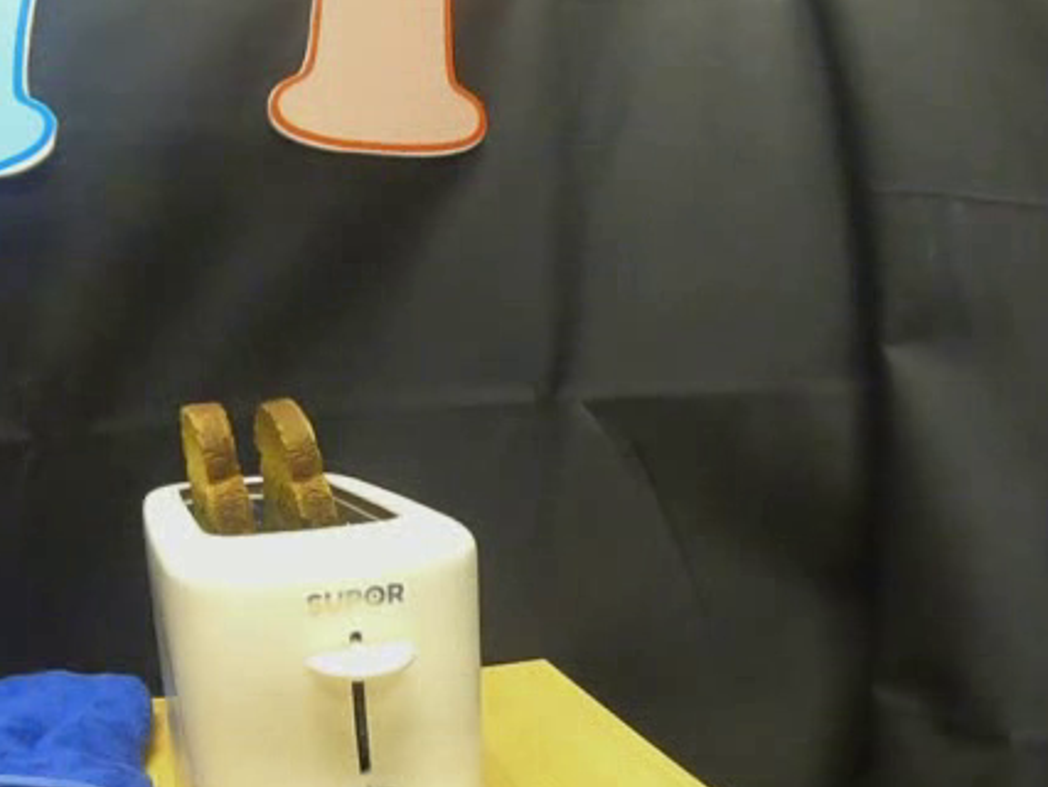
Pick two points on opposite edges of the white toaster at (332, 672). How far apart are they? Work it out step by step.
Actual size ≈ 12.0 cm
Edge pixels: (165, 692), (478, 656)
Apparent size = √((478 - 165)² + (692 - 656)²) = 315 px
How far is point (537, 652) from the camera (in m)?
0.58
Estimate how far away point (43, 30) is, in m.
0.36
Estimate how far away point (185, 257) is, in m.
0.45
